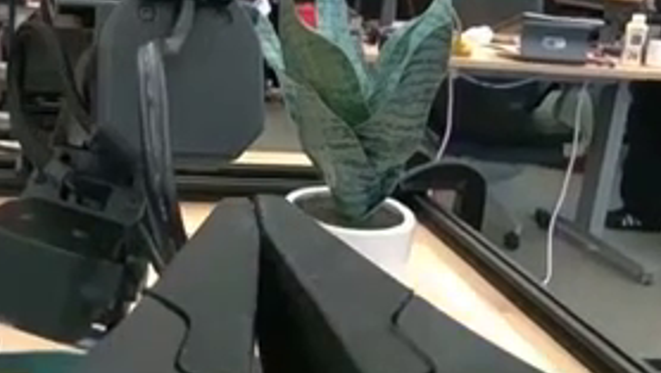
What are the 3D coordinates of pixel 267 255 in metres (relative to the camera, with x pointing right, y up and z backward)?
(-0.007, -0.008, -0.087)

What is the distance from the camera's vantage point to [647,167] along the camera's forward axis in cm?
337.9

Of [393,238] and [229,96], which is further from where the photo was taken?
[393,238]

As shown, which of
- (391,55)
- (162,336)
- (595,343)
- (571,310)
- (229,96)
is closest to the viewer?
(162,336)

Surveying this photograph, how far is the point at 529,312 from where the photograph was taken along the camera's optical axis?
0.62 meters

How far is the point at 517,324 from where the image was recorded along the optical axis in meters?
0.61

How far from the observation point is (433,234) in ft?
2.51

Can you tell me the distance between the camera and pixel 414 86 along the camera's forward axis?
0.50m

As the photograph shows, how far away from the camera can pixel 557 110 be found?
11.236ft

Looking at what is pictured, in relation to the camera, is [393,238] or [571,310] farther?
[571,310]

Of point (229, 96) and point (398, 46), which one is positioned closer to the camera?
point (229, 96)

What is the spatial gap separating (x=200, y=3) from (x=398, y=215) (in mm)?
336

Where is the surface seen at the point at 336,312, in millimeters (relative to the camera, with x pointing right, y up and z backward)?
(0, -11, -73)

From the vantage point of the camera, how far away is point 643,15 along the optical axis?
296.3 cm

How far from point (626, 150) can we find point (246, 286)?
353.1 cm

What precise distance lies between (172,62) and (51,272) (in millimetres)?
83

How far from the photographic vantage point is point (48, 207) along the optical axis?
0.938ft

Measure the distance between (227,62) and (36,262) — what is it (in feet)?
0.31

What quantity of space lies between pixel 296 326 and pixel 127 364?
0.02m

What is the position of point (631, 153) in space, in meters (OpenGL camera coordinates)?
(1.184, 0.149, -3.405)

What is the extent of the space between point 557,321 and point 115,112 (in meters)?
0.43

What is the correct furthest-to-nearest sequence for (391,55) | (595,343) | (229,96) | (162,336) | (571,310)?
1. (571,310)
2. (595,343)
3. (391,55)
4. (229,96)
5. (162,336)

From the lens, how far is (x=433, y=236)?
2.484ft
